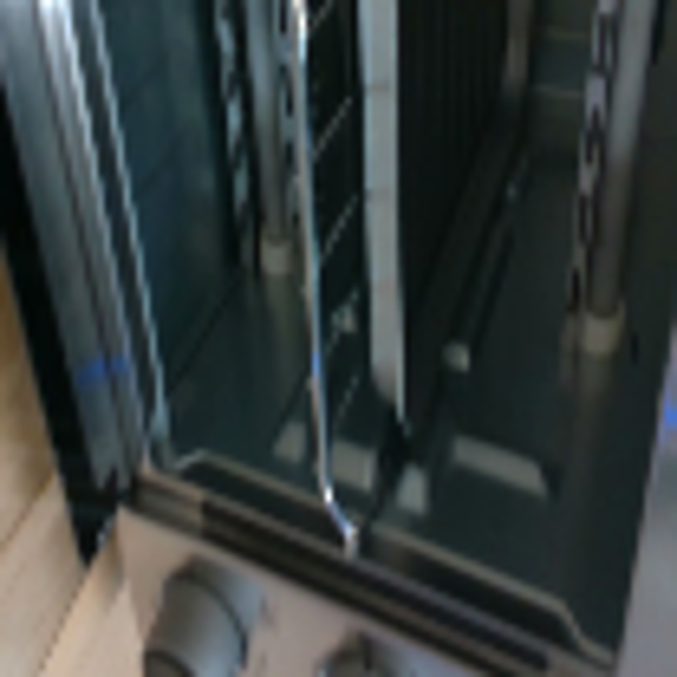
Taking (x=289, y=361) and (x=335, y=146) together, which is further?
(x=289, y=361)

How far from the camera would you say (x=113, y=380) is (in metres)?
0.273

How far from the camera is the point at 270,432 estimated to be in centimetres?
29.3

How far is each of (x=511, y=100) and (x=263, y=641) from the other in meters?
0.229

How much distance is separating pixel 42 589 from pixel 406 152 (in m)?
0.176

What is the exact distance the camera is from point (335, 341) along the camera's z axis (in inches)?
9.44

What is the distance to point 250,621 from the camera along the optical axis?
288mm

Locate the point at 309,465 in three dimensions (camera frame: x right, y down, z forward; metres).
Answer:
(-0.010, 0.034, 0.283)

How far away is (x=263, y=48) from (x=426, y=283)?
91mm

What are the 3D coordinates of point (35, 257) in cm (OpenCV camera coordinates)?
(-8.7, -1.8, 23.3)

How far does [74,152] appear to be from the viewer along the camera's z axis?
235 mm

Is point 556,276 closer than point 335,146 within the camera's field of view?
No

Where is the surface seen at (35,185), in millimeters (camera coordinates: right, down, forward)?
(-85, -32, 226)

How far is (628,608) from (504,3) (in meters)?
0.230

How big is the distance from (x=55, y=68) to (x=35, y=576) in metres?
0.137

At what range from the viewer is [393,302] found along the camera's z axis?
0.794 feet

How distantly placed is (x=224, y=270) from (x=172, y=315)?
1.53 inches

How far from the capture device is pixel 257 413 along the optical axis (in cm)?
29.9

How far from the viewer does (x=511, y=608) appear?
249 mm

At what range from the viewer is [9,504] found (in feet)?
0.878
